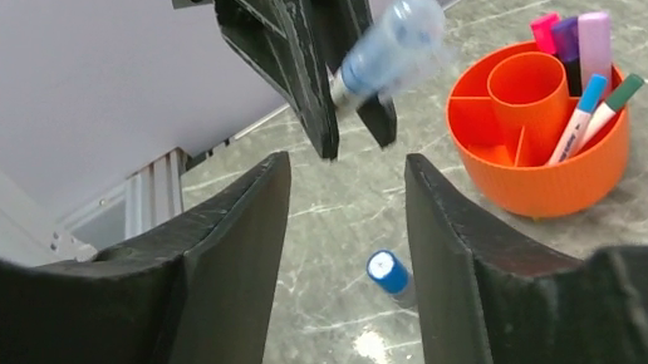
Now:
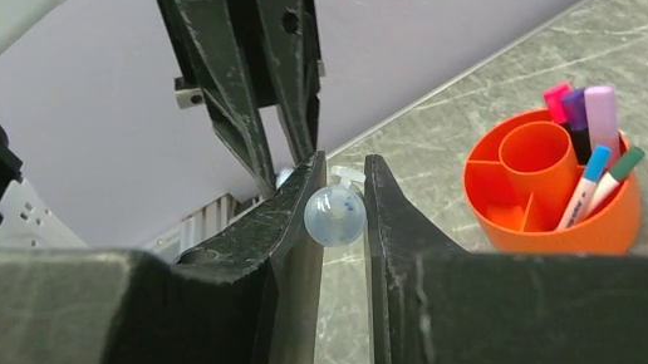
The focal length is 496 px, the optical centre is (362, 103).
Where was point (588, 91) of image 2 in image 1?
[582, 17]
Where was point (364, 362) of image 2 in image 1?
[341, 314]
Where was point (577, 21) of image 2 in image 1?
out of view
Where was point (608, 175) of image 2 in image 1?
[604, 105]
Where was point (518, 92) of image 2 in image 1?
[490, 31]
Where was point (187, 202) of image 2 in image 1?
[132, 158]
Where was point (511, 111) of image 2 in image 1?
[485, 50]
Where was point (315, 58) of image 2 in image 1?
moved
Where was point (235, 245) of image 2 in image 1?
on the gripper
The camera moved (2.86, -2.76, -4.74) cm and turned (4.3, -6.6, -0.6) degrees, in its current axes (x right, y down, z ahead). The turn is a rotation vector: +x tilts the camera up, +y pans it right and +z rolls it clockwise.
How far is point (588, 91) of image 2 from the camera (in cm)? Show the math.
Same point in image 1: (582, 17)
Lens distortion: small
Corrected for the turn = (582, 17) rotated by (-4.3, 6.6, 0.6) degrees = (652, 54)
Parallax in x = 652 - 588 = 64 px
Pixels from centre = 652 - 362 = 290 px
Depth = (focal length · move right - pixels from centre · move ahead) / parallax = (496 · 2.86 - 290 · (-4.74)) / 64 = (1418.56 - (-1374.6)) / 64 = 2793.16 / 64 = 43.6 cm
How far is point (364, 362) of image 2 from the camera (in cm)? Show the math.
Same point in image 1: (341, 314)
Lens distortion: small
Corrected for the turn = (341, 314) rotated by (-4.3, 6.6, 0.6) degrees = (396, 360)
Parallax in x = 396 - 364 = 32 px
Pixels from centre = 396 - 362 = 34 px
Depth = (focal length · move right - pixels from centre · move ahead) / parallax = (496 · 2.86 - 34 · (-4.74)) / 32 = (1418.56 - (-161.16)) / 32 = 1579.72 / 32 = 49.4 cm
